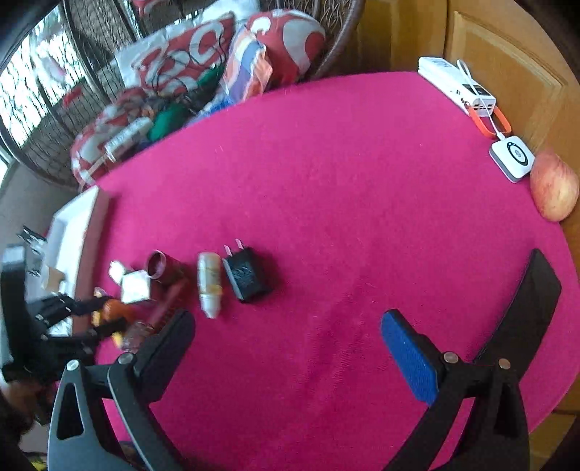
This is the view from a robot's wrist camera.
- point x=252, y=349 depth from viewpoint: 18.5 centimeters
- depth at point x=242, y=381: 17.5 centimeters
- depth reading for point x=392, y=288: 17.9 centimeters
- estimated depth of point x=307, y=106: 28.7 centimeters
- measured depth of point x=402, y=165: 22.0 centimeters
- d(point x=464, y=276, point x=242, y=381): 23.3 centimeters
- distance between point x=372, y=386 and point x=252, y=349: 11.2 centimeters
